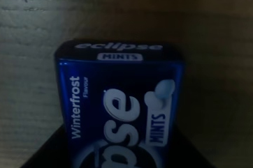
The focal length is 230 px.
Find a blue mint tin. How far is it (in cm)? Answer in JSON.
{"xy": [120, 108], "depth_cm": 6.5}
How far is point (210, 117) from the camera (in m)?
0.095
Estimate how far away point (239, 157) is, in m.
0.101
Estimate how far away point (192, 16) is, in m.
0.082
